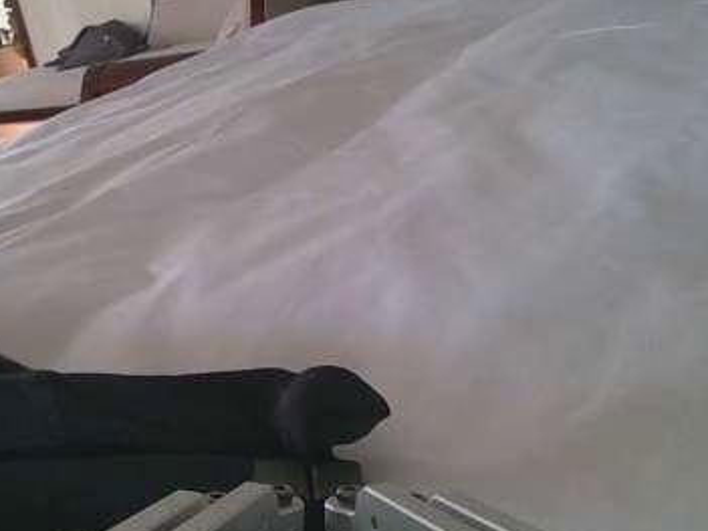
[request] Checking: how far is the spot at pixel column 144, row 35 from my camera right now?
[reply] Approximately 381.2 centimetres.
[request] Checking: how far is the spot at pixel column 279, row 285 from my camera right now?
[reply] Approximately 32.9 centimetres.
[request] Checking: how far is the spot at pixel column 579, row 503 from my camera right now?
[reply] Approximately 20.3 centimetres.
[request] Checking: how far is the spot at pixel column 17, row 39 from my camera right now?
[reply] Approximately 426.5 centimetres.
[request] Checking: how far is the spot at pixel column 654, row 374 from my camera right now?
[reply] Approximately 24.4 centimetres.
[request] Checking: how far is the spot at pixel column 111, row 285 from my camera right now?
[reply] Approximately 35.8 centimetres.
